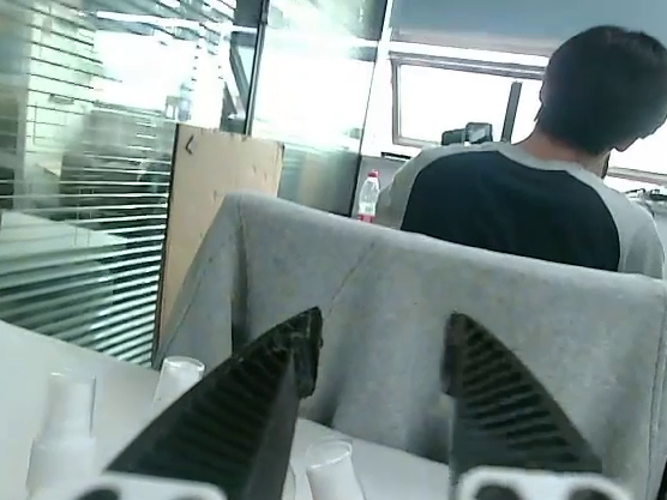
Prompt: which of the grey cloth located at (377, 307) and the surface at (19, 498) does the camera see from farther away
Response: grey cloth located at (377, 307)

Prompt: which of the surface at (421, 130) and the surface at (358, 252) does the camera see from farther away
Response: surface at (421, 130)

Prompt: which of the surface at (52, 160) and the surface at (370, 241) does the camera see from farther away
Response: surface at (52, 160)

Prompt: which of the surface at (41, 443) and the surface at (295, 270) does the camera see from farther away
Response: surface at (295, 270)

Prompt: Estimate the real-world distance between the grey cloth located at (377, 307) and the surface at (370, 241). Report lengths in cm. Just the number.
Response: 6.4

